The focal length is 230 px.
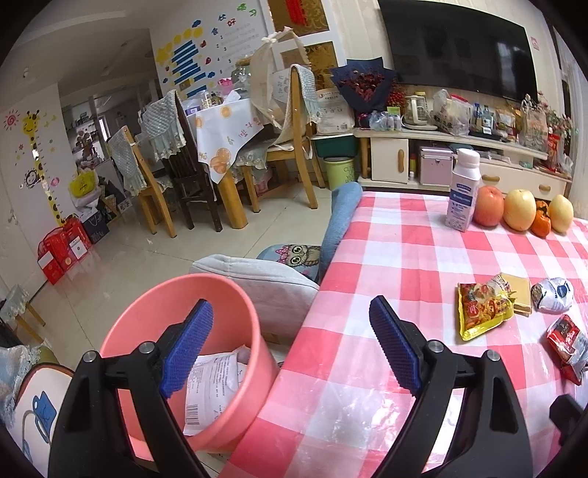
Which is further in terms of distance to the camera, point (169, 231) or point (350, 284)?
point (169, 231)

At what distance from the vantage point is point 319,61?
1256 millimetres

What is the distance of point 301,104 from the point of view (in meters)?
1.10

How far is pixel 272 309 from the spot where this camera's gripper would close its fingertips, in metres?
0.20

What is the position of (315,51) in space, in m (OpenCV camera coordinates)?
(0.185, -1.372, 1.211)

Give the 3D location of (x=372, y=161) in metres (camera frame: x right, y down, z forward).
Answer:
(0.517, -0.496, 1.295)

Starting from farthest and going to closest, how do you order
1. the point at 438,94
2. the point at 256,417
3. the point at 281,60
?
the point at 281,60
the point at 438,94
the point at 256,417

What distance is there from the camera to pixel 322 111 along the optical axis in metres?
1.36

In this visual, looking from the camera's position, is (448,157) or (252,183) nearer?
(448,157)

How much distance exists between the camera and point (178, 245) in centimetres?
142.2

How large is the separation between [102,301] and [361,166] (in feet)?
6.44

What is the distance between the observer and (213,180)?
1.21 metres

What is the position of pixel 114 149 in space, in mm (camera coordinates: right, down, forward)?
(-1281, -660, 1163)

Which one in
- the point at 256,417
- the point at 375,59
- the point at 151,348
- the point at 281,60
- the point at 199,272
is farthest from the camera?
the point at 281,60

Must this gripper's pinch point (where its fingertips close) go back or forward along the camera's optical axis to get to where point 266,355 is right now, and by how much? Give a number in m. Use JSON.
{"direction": "forward", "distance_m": 0.062}

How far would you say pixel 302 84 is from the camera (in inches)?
39.48

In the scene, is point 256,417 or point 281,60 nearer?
point 256,417

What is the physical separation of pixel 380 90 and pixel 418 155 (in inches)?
18.41

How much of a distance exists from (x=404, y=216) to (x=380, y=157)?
3.454ft

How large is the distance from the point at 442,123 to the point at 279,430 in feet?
5.02

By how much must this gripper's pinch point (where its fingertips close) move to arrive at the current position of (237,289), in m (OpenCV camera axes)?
(-0.053, 0.015, 0.089)

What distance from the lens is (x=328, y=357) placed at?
197 millimetres

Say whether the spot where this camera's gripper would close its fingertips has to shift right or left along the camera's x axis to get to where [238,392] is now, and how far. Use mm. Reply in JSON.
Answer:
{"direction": "left", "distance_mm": 36}

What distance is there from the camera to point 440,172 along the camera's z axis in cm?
109.7

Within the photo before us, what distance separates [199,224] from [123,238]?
3.348 ft

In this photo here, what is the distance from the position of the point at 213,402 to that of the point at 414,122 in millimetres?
1505

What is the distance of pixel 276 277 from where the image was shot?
0.30 meters
